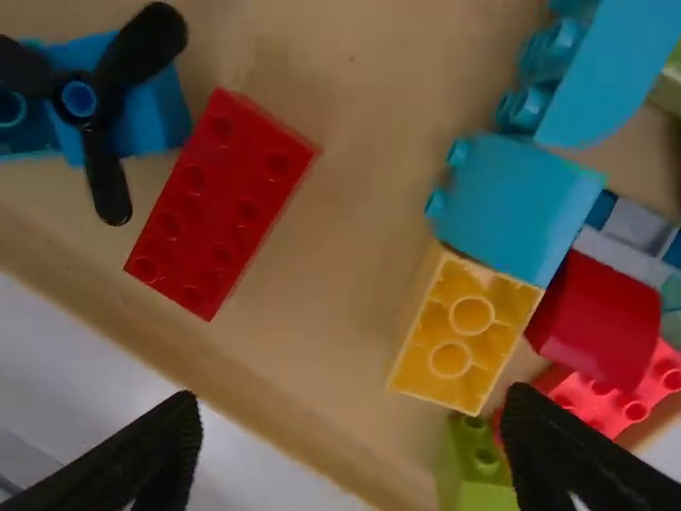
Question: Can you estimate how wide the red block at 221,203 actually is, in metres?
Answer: I'd say 0.032 m.

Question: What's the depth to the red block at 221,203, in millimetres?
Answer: Estimated at 123 mm.

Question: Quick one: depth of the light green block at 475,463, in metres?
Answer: That's 0.147 m.

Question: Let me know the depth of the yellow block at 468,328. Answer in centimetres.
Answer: The yellow block at 468,328 sits about 13.0 cm away.

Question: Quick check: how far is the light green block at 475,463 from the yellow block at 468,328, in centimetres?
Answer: About 5.4 cm, straight-line.

